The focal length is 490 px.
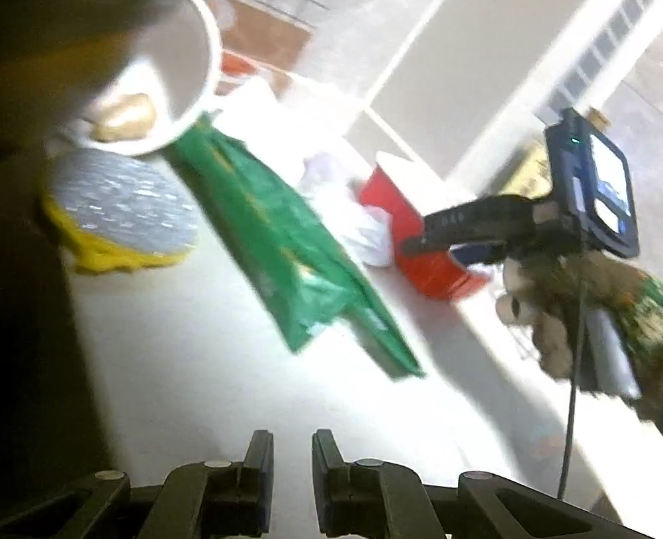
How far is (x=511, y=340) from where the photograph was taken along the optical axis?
535 mm

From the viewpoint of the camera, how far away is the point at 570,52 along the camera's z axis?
1.770 feet

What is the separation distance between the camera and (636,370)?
0.853ft

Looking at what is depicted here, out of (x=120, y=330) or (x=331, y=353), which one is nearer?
(x=120, y=330)

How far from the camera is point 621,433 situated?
559mm

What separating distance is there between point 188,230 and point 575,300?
0.815 feet

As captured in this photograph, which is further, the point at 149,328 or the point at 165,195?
the point at 165,195

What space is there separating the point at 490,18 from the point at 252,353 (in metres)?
0.555

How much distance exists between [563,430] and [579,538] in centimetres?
45.4

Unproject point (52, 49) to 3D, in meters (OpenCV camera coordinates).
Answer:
(-0.074, -0.062, 0.110)

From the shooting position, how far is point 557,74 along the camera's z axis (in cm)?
56.0

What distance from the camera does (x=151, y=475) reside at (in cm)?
18.7

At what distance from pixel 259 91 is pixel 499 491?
45.6 centimetres

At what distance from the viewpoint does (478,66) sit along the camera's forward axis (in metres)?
0.592

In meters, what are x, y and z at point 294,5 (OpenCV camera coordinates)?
(-0.039, -0.326, 0.547)

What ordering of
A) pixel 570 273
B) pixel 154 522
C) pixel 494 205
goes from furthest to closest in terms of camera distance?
pixel 494 205 → pixel 570 273 → pixel 154 522

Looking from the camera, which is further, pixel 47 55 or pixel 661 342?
pixel 661 342

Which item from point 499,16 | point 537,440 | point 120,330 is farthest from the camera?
point 499,16

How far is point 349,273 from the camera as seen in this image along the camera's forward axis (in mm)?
367

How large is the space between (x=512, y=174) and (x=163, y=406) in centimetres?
56.7

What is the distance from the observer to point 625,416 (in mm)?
617

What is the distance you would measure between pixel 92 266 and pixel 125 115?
15.4 centimetres

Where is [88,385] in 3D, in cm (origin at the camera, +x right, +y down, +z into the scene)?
(-10.6, 4.9, 19.3)
